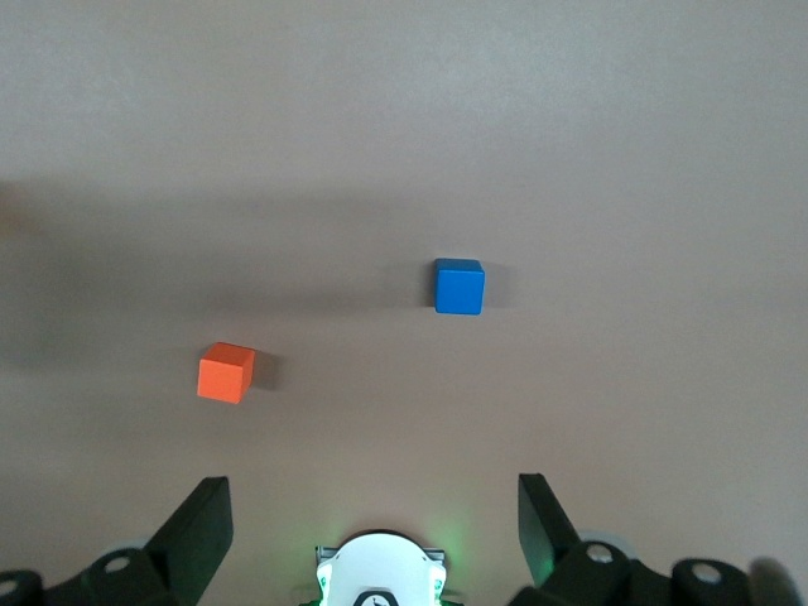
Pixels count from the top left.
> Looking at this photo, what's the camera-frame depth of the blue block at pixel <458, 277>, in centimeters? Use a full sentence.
From the viewpoint of this photo, the blue block at pixel <458, 277> is 51.4 centimeters away.
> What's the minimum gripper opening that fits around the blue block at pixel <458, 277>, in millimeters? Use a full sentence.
The real-world width of the blue block at pixel <458, 277> is close to 50 millimeters.
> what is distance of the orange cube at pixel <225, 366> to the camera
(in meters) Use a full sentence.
The camera sees the orange cube at pixel <225, 366> at a depth of 0.554 meters.
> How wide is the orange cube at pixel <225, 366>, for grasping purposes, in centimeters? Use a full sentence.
The true width of the orange cube at pixel <225, 366> is 6.0 centimeters.
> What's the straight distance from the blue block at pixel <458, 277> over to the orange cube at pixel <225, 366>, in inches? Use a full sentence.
From the blue block at pixel <458, 277> to the orange cube at pixel <225, 366> it is 11.1 inches.
